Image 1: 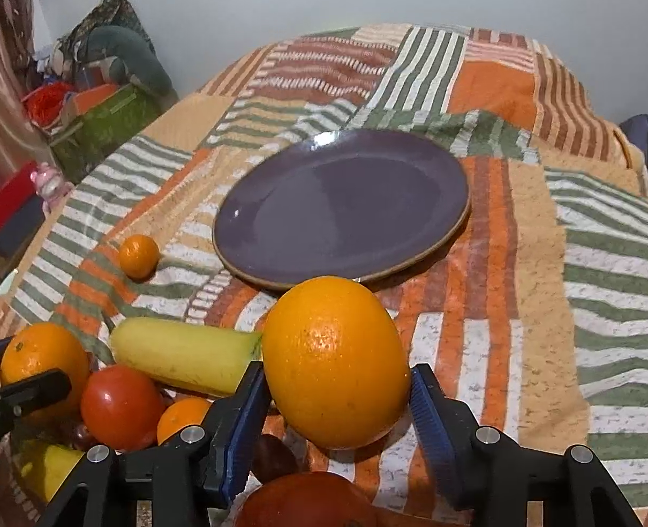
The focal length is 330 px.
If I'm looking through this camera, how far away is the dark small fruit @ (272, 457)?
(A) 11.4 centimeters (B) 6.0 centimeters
A
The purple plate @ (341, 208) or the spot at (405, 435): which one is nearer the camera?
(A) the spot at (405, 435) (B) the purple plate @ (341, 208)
A
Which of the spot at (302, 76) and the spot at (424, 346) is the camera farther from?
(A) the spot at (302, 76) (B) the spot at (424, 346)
A
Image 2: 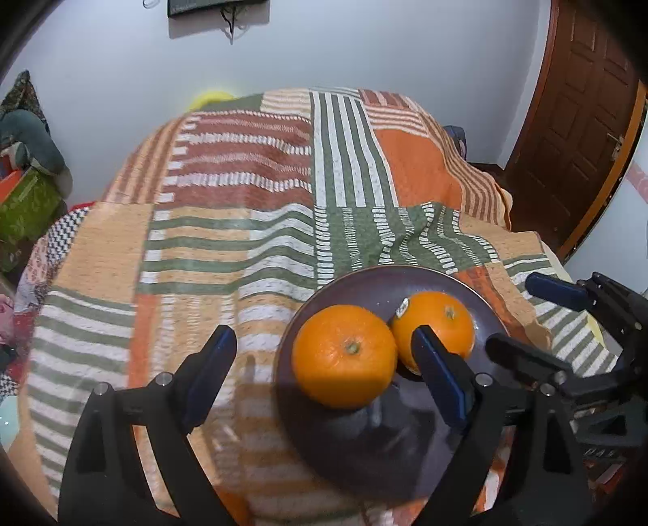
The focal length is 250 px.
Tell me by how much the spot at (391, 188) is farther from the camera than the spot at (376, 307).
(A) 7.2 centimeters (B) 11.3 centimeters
B
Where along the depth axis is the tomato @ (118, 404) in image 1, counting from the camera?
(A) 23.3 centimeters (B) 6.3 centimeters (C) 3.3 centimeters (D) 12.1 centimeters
D
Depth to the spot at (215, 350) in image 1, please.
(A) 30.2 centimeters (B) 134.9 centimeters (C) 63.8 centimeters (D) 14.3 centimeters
D
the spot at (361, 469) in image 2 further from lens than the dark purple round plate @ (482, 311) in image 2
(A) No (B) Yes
A
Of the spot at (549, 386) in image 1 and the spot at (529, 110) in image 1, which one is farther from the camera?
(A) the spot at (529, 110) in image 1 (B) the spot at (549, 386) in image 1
A
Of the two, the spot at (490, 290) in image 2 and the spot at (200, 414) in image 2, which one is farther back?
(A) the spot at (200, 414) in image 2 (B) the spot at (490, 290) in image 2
B
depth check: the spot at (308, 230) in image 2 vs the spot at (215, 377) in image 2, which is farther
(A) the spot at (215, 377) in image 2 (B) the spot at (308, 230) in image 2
B
